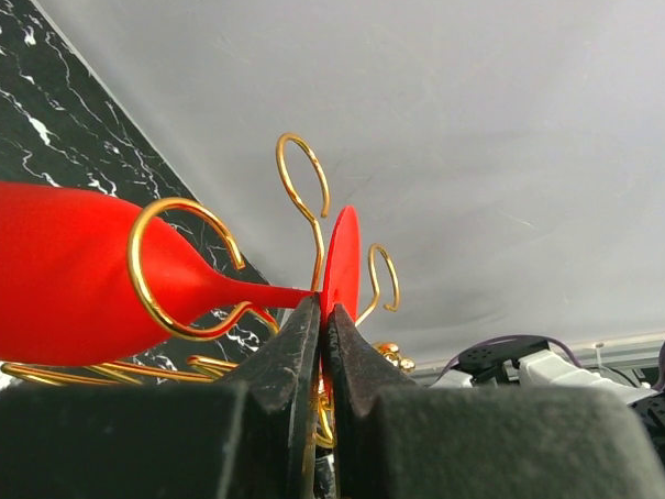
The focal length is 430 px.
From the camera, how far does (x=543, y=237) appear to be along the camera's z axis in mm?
601

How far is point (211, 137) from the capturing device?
56.8 centimetres

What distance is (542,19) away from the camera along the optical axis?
16.24 inches

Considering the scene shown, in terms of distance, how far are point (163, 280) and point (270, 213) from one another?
0.494m

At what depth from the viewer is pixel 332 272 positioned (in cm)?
14.8

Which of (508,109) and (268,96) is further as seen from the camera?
(268,96)

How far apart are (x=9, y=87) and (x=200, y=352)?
1.131ft

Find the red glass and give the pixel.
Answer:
[62,276]

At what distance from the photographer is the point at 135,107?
53.9 cm

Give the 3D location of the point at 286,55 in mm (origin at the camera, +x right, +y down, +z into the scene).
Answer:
(-51, -215, 479)

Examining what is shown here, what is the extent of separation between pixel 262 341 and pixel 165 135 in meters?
0.325

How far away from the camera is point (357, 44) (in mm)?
458

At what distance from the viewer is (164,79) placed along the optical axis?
0.523 metres

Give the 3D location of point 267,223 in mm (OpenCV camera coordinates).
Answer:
(-100, -40, 665)

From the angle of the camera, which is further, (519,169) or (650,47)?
(519,169)

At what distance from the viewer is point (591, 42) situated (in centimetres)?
41.9

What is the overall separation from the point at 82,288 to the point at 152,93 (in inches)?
17.89

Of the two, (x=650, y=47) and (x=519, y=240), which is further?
(x=519, y=240)
